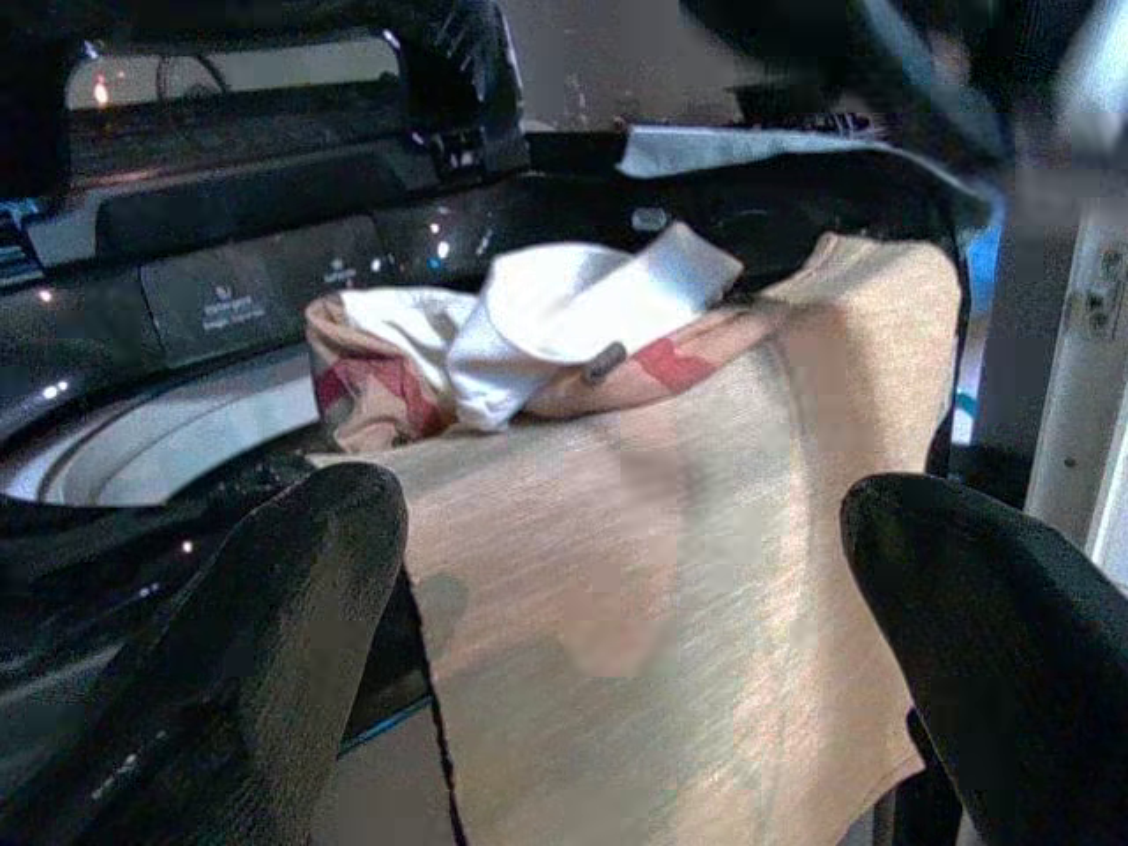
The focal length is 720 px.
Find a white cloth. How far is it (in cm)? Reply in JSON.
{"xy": [554, 304], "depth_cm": 26.2}
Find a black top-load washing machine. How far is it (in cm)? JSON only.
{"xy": [217, 166], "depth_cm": 52.0}
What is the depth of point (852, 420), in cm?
32.6
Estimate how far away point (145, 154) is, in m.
0.49
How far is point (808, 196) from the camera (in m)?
0.45
